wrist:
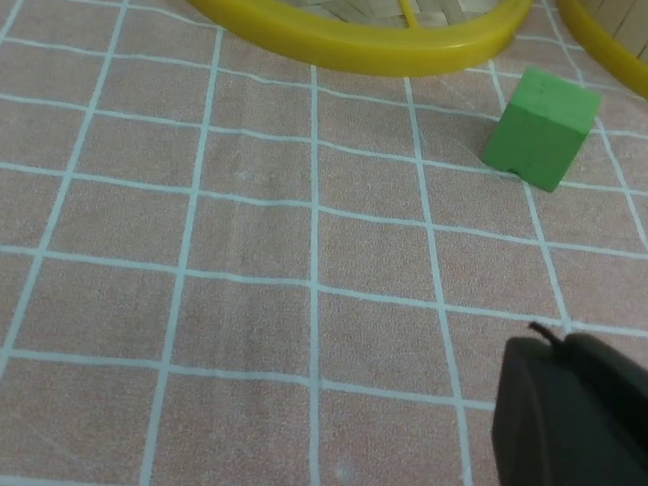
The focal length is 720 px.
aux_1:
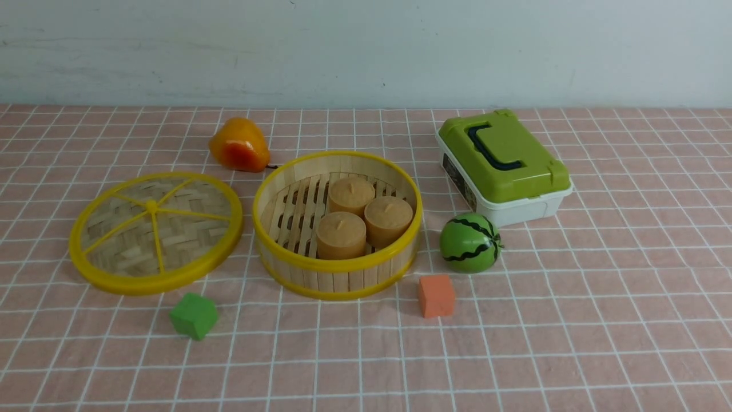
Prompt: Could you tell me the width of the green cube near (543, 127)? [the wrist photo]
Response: 0.035 meters

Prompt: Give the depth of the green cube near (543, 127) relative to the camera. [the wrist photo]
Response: 0.307 meters

